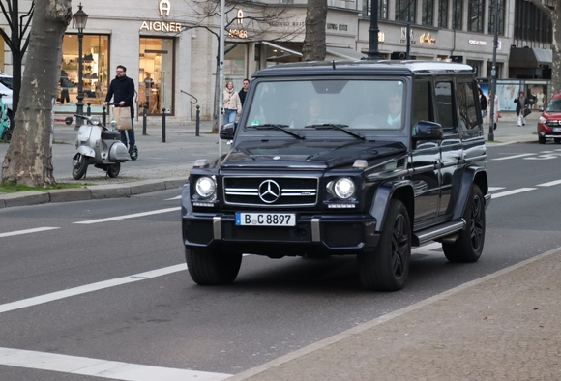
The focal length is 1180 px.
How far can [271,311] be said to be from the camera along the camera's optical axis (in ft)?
28.4

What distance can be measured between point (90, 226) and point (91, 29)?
109ft

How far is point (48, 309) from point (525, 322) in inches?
135

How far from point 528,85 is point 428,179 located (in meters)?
54.8

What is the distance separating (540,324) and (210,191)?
9.60ft

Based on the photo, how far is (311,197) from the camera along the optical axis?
29.6ft

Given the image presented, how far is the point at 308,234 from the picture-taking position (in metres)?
8.99

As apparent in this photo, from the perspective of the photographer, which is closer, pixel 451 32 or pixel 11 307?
pixel 11 307

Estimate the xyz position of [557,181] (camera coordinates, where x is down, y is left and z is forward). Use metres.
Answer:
(-0.18, -5.43, 23.22)

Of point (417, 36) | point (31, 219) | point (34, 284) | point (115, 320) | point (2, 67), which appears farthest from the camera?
point (417, 36)

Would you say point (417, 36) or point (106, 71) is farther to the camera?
point (417, 36)

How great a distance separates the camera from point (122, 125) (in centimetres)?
2415

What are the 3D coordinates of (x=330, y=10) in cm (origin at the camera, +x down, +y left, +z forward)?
(-857, -237, 5628)

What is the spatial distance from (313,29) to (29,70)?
12249 millimetres

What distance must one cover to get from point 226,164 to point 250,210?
0.44 metres

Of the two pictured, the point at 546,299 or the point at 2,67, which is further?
the point at 2,67

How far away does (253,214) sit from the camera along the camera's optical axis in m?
9.12

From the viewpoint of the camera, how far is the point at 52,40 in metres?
18.8

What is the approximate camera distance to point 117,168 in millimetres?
21029

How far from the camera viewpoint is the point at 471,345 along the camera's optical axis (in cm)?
690

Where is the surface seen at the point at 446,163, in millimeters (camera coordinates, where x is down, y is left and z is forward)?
(-244, -1521, 10861)

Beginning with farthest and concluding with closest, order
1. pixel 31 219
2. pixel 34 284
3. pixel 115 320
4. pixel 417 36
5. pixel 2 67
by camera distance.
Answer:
1. pixel 417 36
2. pixel 2 67
3. pixel 31 219
4. pixel 34 284
5. pixel 115 320

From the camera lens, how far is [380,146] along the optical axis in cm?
979
